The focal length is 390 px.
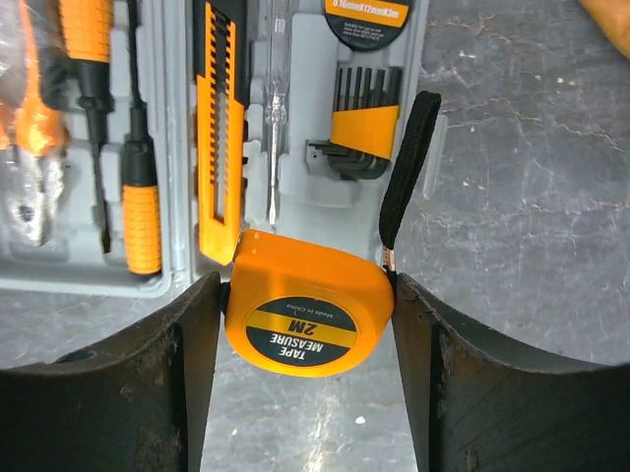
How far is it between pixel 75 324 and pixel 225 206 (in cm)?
14.9

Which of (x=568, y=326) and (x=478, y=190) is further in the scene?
(x=568, y=326)

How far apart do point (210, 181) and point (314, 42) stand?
0.09 meters

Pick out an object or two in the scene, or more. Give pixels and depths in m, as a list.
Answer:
- orange tape measure (305, 305): 0.133 m
- black strap (409, 157): 0.117 m
- utility knife (219, 128): 0.207 m

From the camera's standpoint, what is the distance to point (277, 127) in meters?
0.21

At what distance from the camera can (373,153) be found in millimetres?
215

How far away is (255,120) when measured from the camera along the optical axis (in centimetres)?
20.8

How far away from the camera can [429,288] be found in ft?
0.86

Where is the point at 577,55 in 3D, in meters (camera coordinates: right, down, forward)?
(0.151, -0.104, 0.218)

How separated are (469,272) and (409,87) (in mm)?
130

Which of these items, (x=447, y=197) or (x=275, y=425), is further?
(x=275, y=425)

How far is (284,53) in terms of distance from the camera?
0.20 meters

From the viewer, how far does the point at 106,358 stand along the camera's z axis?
0.241 feet

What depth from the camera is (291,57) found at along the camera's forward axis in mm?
199

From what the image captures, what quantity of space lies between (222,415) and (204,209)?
0.17 m

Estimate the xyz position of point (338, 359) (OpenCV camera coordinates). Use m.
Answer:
(0.009, 0.046, 0.147)

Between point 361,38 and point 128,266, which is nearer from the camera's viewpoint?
point 361,38

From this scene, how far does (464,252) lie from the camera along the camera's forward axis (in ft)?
0.84
